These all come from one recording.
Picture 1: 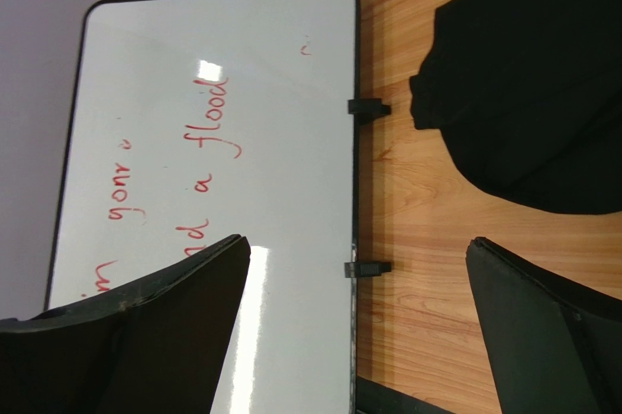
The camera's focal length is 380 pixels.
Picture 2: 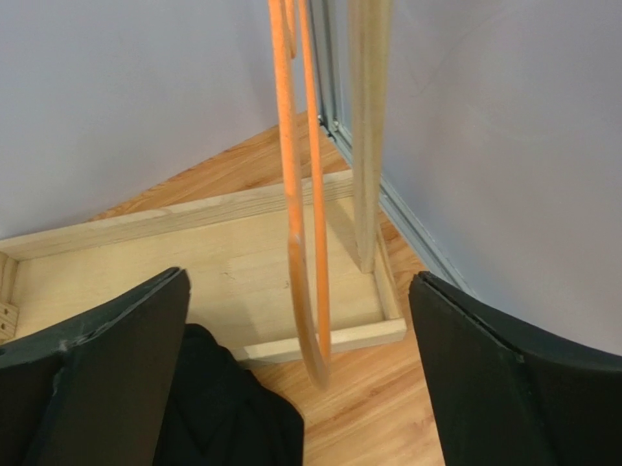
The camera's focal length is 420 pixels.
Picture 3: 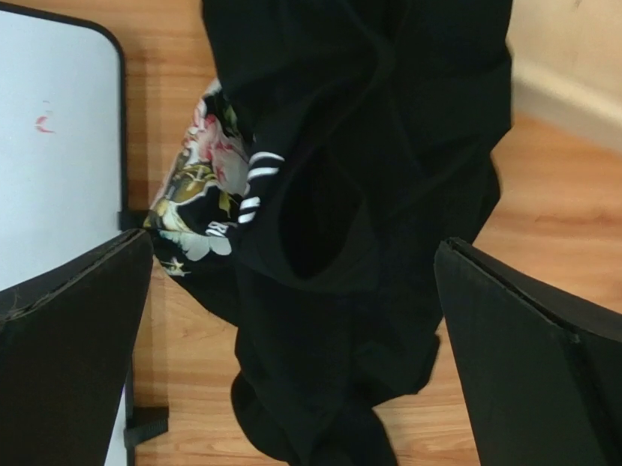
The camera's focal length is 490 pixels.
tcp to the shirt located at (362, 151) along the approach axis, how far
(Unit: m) 0.116
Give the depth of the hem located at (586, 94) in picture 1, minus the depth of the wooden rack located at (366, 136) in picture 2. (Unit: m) -0.098
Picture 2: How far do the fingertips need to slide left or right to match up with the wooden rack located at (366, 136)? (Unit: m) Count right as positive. +0.052
